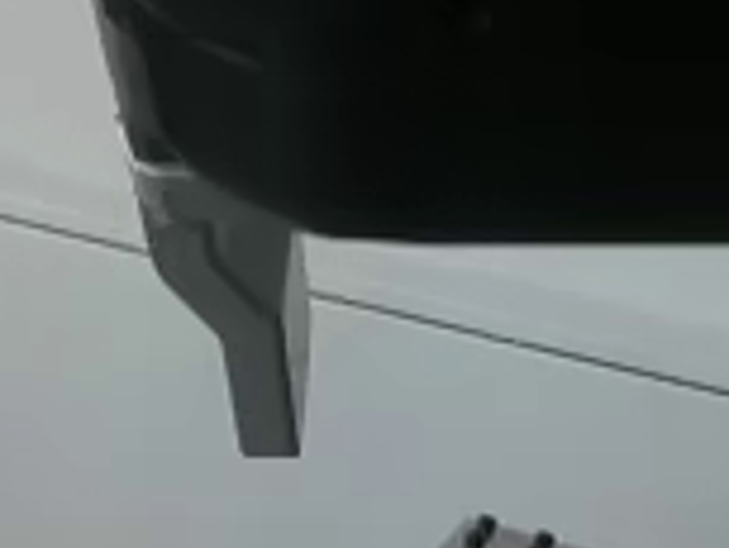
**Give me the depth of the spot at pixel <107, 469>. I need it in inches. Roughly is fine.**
roughly 51 inches

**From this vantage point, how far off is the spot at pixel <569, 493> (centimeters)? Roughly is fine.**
roughly 119 centimeters

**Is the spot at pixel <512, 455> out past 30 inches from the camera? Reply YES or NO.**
YES

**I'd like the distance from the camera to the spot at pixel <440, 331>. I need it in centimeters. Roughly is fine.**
roughly 120 centimeters

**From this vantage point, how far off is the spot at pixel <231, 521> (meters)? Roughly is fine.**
roughly 1.26 meters

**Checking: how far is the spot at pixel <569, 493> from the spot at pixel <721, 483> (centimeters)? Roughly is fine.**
roughly 12 centimeters

